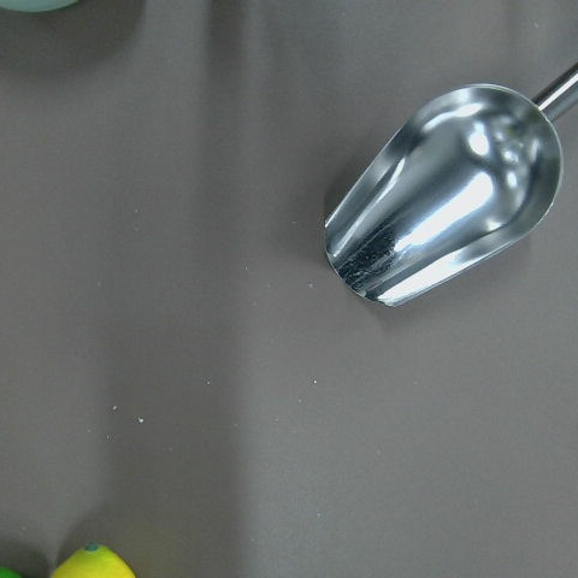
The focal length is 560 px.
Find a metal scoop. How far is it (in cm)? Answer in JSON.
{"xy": [440, 192], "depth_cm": 34.7}
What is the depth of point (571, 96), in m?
0.328
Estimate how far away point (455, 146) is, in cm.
34.6
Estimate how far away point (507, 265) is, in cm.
36.7
